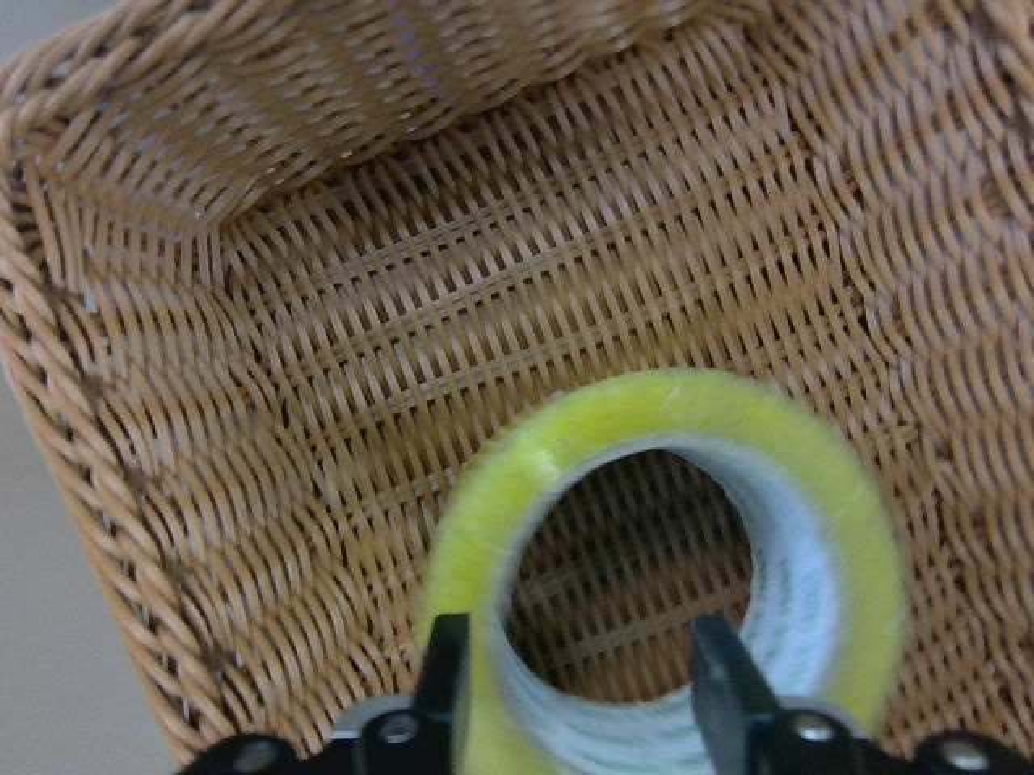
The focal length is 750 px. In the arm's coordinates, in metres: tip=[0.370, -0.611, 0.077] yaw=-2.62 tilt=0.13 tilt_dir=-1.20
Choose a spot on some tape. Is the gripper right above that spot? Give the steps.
Tape: pixel (824, 625)
Going straight down, the gripper lands at: (556, 566)
Error right in the picture ≈ 0.070 m
Error up in the picture ≈ -0.007 m
Picture right, in the arm's axes = (cos(yaw), sin(yaw)) = (cos(-2.62), sin(-2.62)) = (-0.867, -0.498)
Picture up, in the arm's axes = (-sin(yaw), cos(yaw)) = (0.498, -0.867)
Move = error right × picture right + error up × picture up = 0.070 × (-0.867, -0.498) + (-0.007) × (0.498, -0.867) = (-0.064, -0.029) m
Goal = tip + move = (0.370, -0.611) + (-0.064, -0.029) = (0.306, -0.640) m
Distance to move = √((-0.064)² + (-0.029)²) = 0.070 m
Lined up (within 0.02 m)? 0.070 ≥ 0.02, so no
